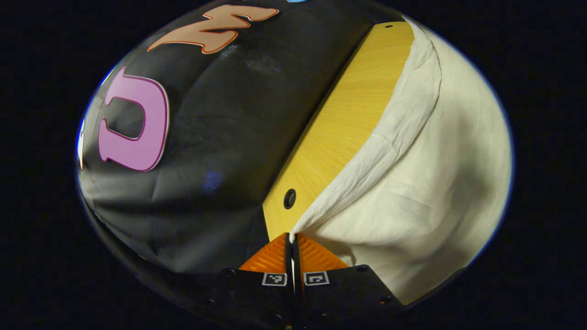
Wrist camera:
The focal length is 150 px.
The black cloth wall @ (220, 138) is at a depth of 31.2 centimeters.
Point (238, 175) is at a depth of 38.1 centimeters.
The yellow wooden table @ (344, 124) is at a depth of 27.4 centimeters.
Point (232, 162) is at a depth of 35.6 centimeters.
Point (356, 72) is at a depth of 28.6 centimeters.
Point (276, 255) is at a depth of 8.8 centimeters.
